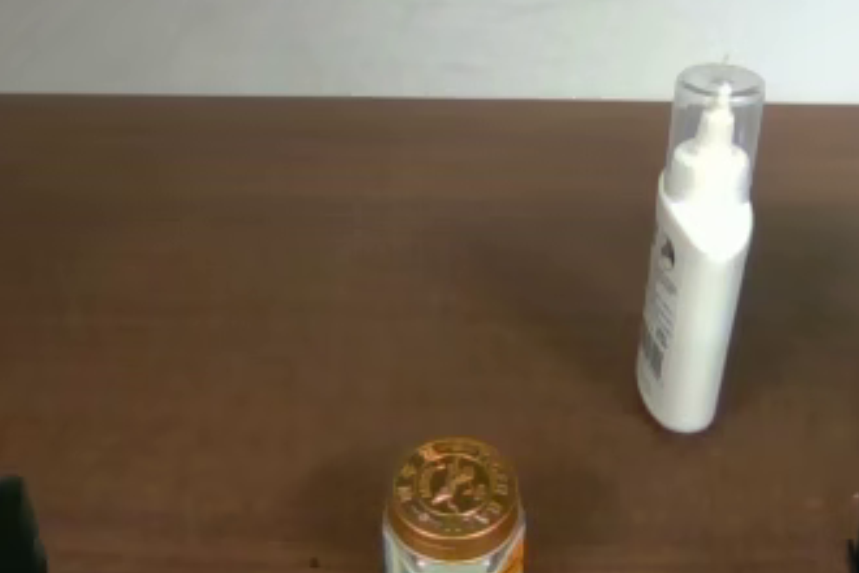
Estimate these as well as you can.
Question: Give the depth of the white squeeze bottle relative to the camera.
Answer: 29.7 cm.

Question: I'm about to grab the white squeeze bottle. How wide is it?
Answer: 3.2 cm.

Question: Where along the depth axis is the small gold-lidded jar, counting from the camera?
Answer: 24.9 cm.

